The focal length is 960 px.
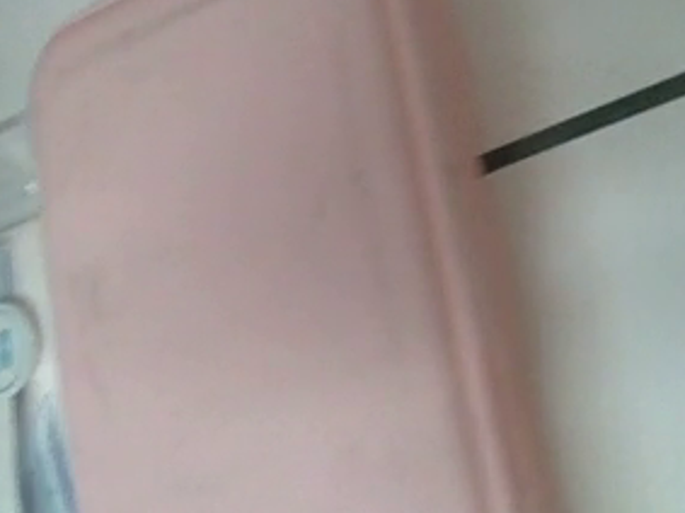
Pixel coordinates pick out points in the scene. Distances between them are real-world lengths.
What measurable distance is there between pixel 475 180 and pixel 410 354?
40 millimetres

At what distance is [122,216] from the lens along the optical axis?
0.608 feet

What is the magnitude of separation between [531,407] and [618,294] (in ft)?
0.083

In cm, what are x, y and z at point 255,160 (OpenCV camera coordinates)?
(-1.6, -1.7, 17.1)

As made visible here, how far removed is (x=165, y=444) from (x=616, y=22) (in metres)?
0.111

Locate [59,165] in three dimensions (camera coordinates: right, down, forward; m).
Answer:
(-0.059, -0.019, 0.196)

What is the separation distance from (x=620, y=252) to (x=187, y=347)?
7.9 cm

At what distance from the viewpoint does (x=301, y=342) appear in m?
0.163

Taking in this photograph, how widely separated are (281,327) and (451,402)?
0.108 ft

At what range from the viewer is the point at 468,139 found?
179 millimetres

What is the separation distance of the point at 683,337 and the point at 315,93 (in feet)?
0.245

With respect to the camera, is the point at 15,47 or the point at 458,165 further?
the point at 15,47

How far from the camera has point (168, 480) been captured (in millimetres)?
175

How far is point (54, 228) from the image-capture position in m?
0.195

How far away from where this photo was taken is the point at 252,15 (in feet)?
0.573

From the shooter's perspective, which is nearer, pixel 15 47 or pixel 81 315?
pixel 81 315

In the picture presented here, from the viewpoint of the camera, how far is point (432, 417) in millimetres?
152

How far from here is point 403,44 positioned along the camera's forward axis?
0.536 ft

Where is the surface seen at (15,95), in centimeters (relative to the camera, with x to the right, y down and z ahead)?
(-8.6, -4.2, 24.5)

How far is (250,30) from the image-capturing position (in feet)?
0.573
